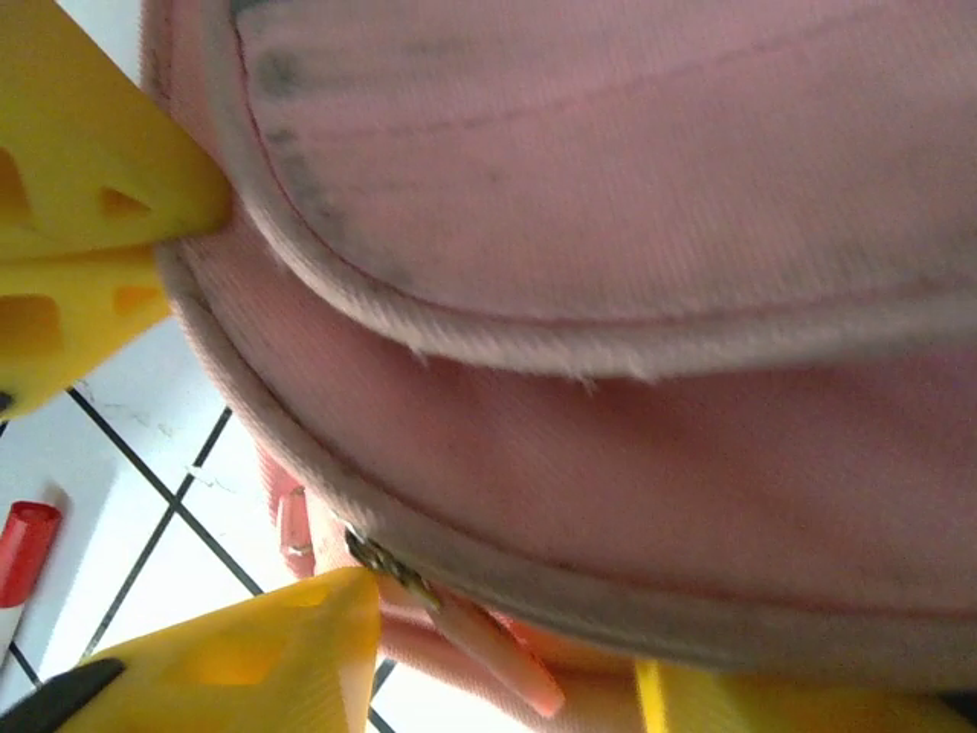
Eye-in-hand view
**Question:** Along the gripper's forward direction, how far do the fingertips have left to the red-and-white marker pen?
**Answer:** about 0.114 meters

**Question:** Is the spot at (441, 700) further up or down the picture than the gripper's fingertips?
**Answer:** down

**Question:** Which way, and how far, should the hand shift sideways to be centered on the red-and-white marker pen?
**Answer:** 0.180 meters to the left

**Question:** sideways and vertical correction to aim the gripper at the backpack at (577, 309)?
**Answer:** 0.007 meters to the right, 0.051 meters up

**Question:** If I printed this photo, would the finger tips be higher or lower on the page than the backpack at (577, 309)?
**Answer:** lower

